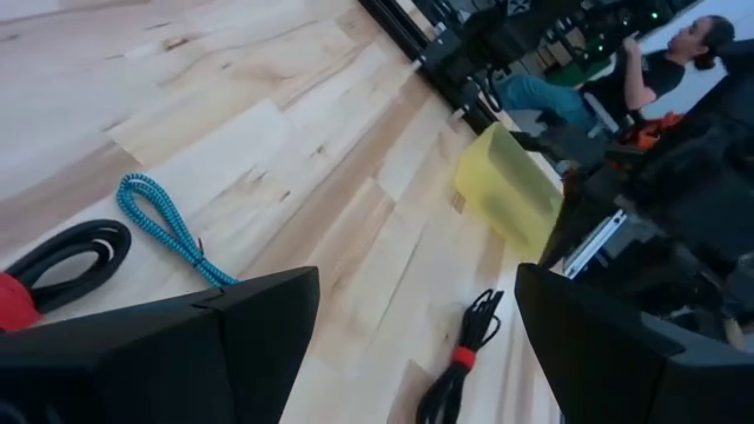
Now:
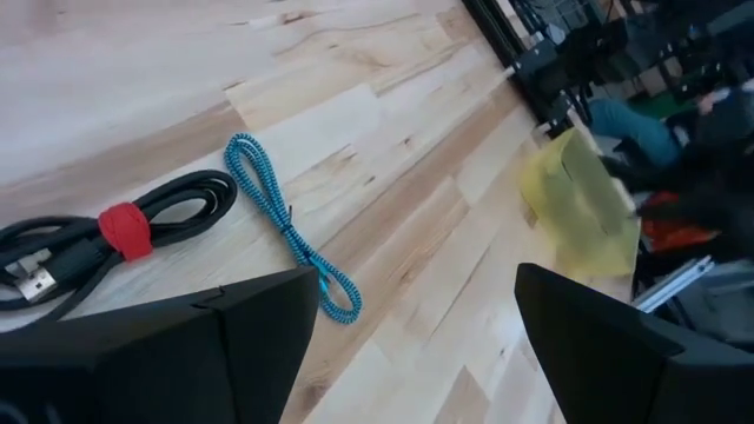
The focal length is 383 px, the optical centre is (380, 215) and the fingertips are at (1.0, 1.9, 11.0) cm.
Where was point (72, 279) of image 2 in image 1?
out of view
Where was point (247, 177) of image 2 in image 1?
[146, 217]
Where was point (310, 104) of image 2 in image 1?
[208, 129]
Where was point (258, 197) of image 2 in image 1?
[162, 236]
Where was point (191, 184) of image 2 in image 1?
[75, 238]
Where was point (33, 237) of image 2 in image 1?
out of view
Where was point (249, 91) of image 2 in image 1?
[136, 127]
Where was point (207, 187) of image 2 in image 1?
[97, 238]
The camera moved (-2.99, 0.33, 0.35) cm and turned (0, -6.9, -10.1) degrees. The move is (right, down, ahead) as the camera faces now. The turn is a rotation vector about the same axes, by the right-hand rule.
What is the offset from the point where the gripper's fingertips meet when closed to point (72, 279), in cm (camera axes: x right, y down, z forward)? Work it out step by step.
In image 1: out of view, so can't triangulate
Depth by eye ≈ 18.6 cm
Right of the camera ≈ -15.2 cm
Down from the camera ≈ 3.2 cm
Offset = (right, down, depth) − fingertips = (-15.2, 3.2, 18.6) − (1.0, 1.9, 11.0) = (-16.2, 1.3, 7.6) cm
Is that point where the fingertips would close? no
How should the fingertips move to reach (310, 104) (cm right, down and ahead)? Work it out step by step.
In image 1: (208, 129)
Lens distortion: small
Without the rotation = (208, 129) rotated by (0, 6.9, 10.1) degrees = (277, 109)
Parallax in x = 277 − 310 = -33 px
Pixels from centre = 277 − 380 = -103 px
Depth = (focal length × move right − pixels from centre × move ahead) / parallax = (383 × (-2.99) − (-103) × 0.35) / (-33) = (-1145.17 − (-36.05)) / (-33) = -1109.12 / (-33) = 33.6 cm
Right of the camera = (x − centre x) × depth / focal length = (310 − 380) × 33.6 / 383 = -6.1 cm
Down from the camera = (y − centre y) × depth / focal length = (104 − 215) × 33.6 / 383 = -9.7 cm
Offset = (right, down, depth) − fingertips = (-6.1, -9.7, 33.6) − (1.0, 1.9, 11.0) = (-7.1, -11.6, 22.6) cm
Is that point where the fingertips would close? no
